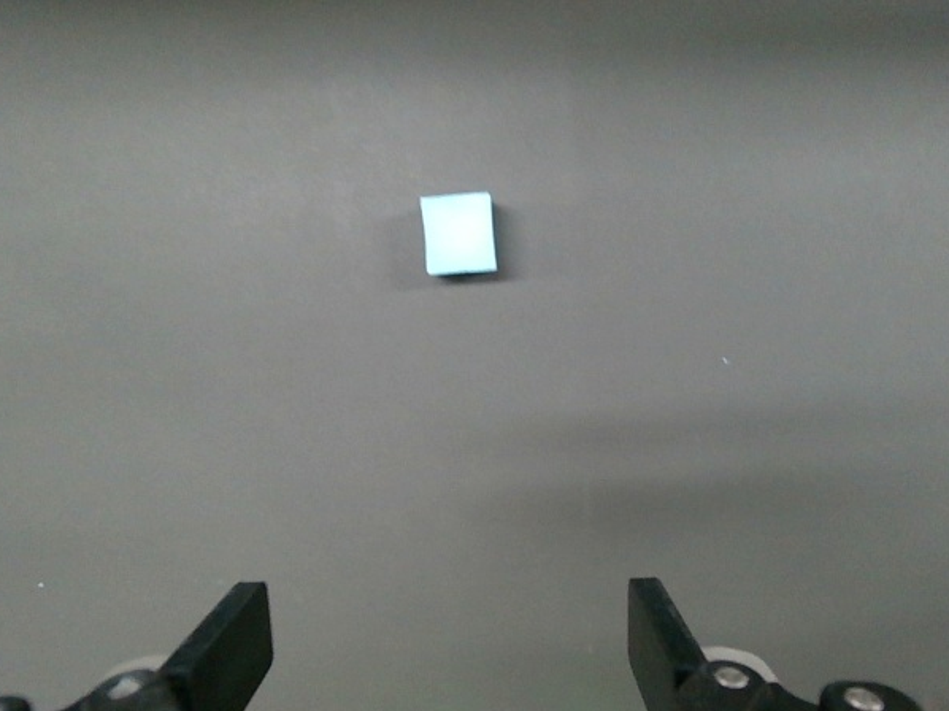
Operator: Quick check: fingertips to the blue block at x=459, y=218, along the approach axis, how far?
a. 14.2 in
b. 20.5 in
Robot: a.
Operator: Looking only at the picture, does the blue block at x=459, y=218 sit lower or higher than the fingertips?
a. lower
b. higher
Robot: b.
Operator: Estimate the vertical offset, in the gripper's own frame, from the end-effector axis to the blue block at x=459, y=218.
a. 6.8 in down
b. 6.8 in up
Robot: b.
